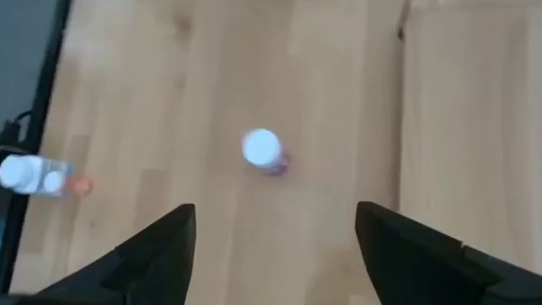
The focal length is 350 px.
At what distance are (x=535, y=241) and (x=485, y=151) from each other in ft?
0.290

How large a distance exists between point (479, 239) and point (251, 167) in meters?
0.249

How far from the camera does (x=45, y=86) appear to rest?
1.731 ft

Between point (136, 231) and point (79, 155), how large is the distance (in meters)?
0.154

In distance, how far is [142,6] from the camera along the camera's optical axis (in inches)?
20.67

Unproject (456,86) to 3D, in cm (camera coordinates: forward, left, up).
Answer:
(35.8, -18.6, 6.6)

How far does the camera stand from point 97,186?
46.8 cm

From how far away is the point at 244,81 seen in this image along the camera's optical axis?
460 mm

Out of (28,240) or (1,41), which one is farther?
(1,41)

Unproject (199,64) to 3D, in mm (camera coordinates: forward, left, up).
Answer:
(480, 103, 125)

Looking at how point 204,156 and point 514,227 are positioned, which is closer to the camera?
point 514,227

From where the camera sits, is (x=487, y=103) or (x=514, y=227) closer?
(x=514, y=227)

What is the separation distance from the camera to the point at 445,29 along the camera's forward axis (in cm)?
37.5

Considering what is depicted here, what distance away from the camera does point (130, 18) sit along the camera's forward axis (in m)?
0.525

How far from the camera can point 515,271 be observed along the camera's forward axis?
6.7 cm

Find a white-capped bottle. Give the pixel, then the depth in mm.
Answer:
[264,150], 353 mm

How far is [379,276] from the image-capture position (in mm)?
96

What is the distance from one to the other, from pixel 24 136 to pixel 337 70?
0.482m
